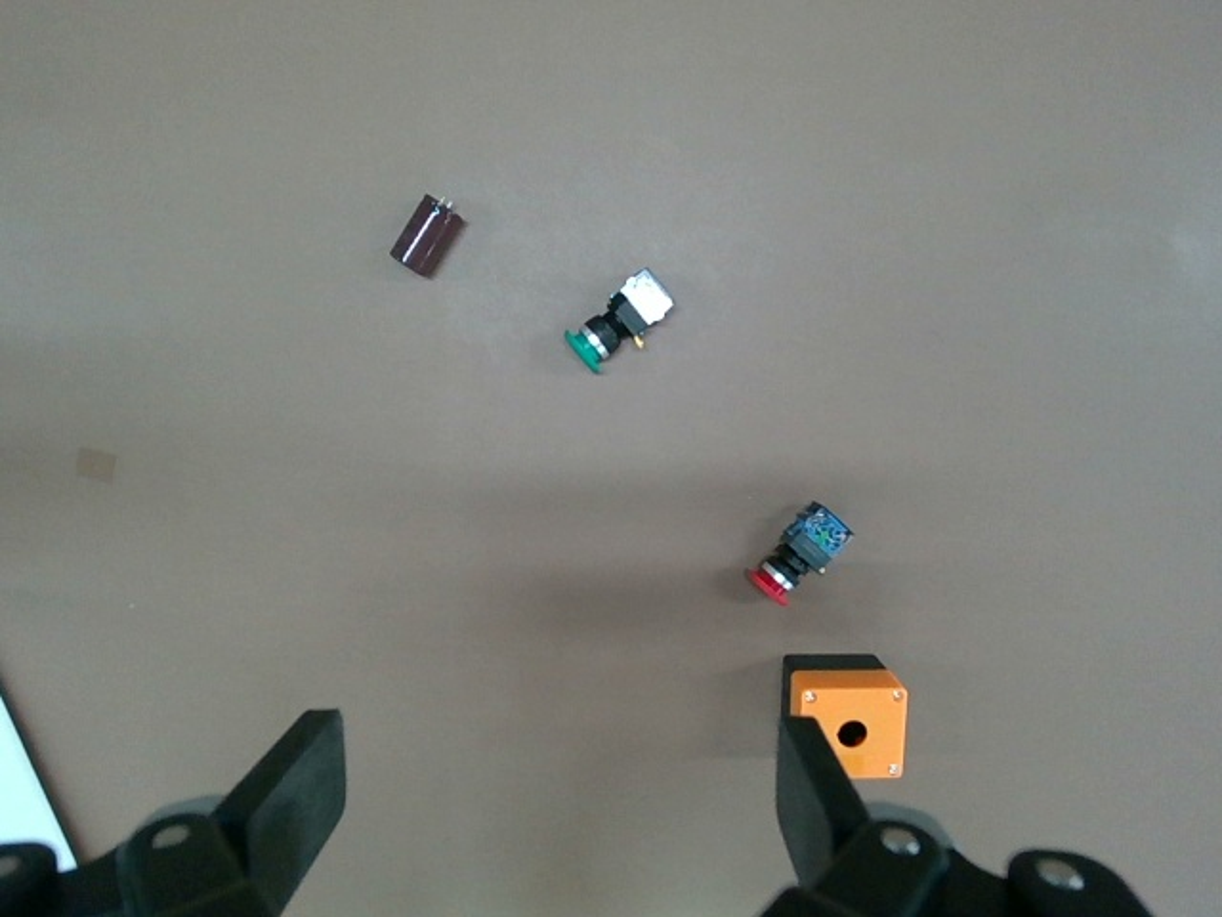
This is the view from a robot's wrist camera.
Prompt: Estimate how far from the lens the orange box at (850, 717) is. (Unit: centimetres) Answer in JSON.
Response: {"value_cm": 53.5}

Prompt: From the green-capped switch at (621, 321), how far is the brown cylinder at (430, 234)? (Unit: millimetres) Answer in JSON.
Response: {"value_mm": 149}

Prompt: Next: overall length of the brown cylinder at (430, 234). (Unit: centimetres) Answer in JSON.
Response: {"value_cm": 5.3}

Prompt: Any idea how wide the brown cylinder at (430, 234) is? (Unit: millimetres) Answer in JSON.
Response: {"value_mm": 34}

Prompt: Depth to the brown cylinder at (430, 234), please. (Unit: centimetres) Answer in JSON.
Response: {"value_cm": 52.3}

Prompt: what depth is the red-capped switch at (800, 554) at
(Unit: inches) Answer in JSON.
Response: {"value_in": 21.7}

